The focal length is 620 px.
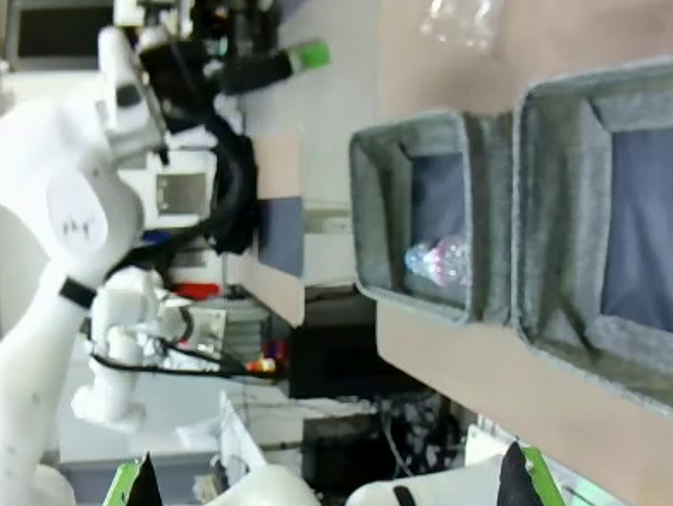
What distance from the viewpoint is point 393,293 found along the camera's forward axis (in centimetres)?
80.9

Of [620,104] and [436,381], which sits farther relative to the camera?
[436,381]

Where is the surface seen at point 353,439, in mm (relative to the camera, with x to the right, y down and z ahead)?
(92, 899, 2974)

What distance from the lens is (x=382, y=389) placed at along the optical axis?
2026mm

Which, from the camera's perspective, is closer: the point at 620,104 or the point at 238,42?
the point at 620,104

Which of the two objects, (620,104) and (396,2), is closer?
(620,104)

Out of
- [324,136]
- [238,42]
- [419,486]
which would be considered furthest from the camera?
[238,42]

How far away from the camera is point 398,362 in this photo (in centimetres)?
93.1

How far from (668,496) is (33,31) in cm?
600.4

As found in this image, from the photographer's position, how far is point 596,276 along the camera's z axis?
1.696 ft

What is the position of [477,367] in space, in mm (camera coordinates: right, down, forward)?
(166, 131, 720)

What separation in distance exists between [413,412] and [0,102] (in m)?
4.589

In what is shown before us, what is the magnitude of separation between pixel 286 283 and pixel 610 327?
63.13 inches

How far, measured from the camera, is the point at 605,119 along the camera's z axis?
498mm

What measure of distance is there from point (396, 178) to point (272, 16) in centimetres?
402.4

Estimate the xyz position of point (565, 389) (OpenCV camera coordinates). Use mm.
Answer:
(221, 127, 570)

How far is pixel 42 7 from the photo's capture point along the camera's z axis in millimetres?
5116

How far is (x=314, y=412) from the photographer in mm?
3180

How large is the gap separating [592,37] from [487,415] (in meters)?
0.423

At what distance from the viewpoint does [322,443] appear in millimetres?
2927

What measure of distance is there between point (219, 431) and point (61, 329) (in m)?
2.602

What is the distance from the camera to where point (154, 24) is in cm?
54.9

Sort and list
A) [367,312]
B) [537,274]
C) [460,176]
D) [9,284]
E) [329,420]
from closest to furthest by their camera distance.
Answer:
[537,274]
[460,176]
[367,312]
[329,420]
[9,284]
